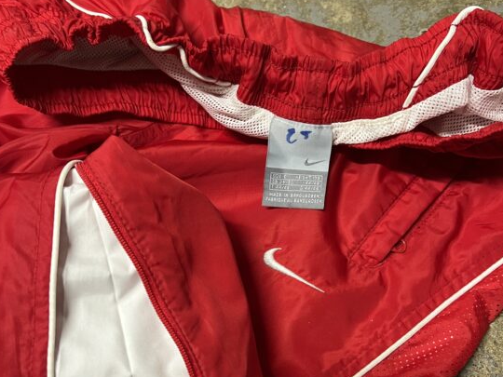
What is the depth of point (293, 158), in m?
0.408
